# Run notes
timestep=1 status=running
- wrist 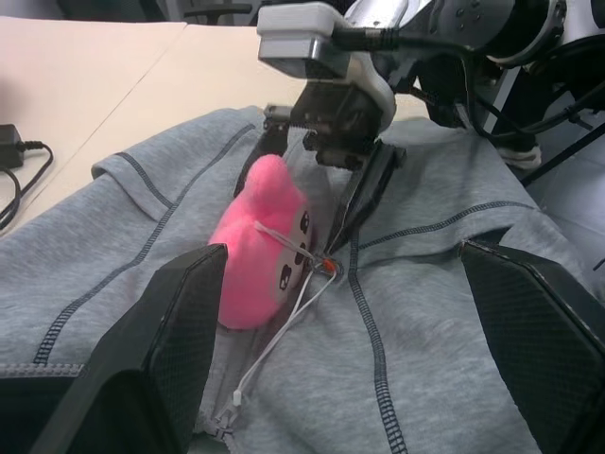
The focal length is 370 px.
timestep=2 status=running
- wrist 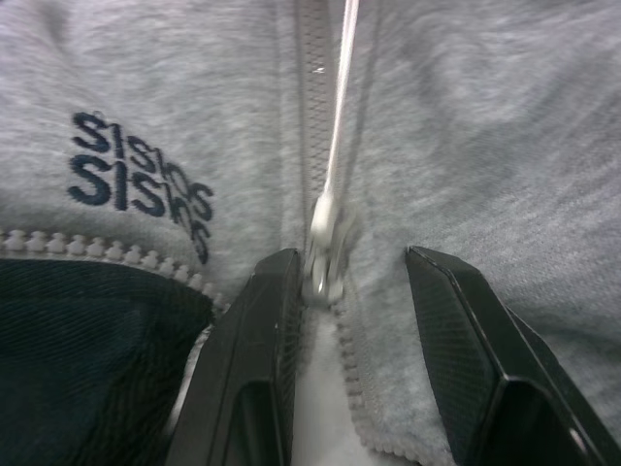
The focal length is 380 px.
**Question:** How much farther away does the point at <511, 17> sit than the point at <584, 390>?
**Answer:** 2.2 cm

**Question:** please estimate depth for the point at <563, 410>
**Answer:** 5.4 cm

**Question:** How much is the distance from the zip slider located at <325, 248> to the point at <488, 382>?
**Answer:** 5.1 cm

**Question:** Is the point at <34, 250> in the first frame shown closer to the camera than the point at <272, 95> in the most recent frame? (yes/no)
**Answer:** no

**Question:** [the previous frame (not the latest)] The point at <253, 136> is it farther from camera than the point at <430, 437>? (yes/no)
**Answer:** yes

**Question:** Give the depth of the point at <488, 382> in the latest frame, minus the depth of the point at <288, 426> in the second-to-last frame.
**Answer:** -10.2 cm

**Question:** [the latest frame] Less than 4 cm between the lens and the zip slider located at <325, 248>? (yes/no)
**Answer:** no

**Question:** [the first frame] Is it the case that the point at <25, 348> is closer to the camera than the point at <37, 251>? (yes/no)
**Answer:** yes

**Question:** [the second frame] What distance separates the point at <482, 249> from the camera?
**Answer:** 9.2 cm

